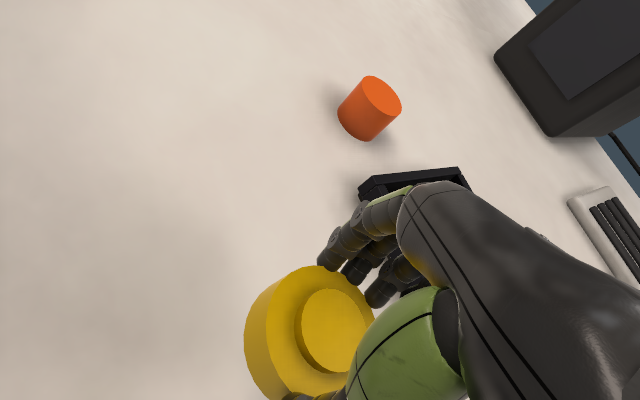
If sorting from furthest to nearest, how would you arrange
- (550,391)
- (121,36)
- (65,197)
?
(121,36) → (65,197) → (550,391)

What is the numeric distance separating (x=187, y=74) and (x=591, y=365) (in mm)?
366

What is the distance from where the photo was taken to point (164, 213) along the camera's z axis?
0.889 feet

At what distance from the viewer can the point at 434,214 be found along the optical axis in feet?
0.380

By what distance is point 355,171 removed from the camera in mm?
414

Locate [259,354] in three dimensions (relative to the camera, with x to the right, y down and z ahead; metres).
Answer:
(-0.028, 0.072, 0.172)

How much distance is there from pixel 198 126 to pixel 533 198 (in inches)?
22.87

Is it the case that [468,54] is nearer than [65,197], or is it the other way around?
[65,197]

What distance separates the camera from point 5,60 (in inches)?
10.34

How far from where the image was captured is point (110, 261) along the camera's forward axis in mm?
236

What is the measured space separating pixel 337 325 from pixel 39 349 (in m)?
0.161

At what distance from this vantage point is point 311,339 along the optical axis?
17.2 centimetres

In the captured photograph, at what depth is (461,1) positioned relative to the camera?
1.034m

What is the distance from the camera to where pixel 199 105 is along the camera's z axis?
13.34 inches

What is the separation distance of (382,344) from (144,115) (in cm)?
28.2

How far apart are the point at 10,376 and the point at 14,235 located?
3.08 inches

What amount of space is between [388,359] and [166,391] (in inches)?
7.09

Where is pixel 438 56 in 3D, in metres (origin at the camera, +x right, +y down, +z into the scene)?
(0.236, -0.286, 0.729)

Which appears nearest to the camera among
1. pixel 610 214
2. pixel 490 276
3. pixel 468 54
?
pixel 490 276

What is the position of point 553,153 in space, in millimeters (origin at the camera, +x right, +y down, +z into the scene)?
(524, -104, 822)

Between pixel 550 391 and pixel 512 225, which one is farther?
pixel 512 225

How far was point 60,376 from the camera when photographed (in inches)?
7.73
